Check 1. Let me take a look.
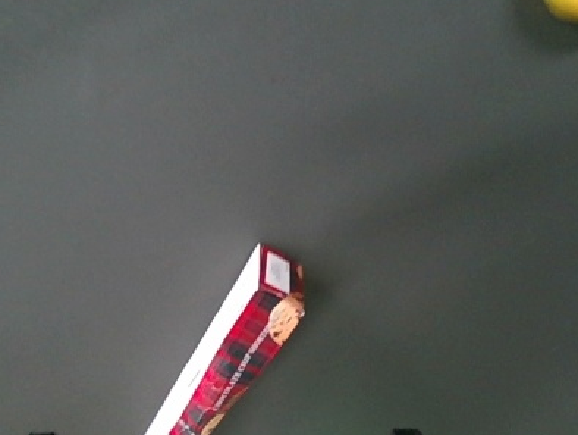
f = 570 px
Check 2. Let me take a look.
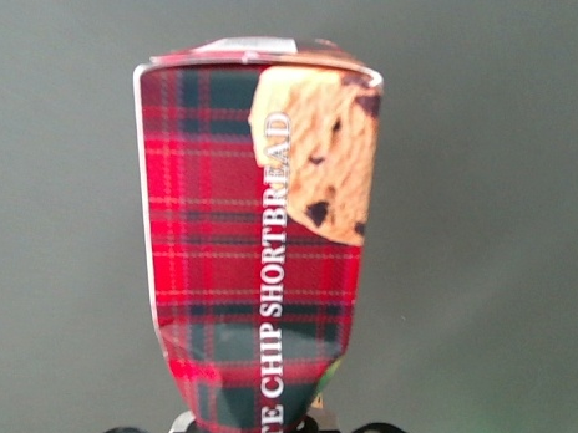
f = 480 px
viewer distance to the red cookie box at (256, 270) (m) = 0.083
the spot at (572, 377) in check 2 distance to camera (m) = 0.318
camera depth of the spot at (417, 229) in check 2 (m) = 0.261
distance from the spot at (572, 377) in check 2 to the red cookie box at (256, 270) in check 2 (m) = 0.322
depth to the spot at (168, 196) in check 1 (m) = 0.453
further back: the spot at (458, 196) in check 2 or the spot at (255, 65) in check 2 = spot at (458, 196) in check 2
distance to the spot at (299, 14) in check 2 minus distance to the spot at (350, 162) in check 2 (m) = 0.137
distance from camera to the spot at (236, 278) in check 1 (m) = 0.483
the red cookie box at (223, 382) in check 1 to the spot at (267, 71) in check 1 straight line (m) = 0.232
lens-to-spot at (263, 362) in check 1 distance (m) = 0.415
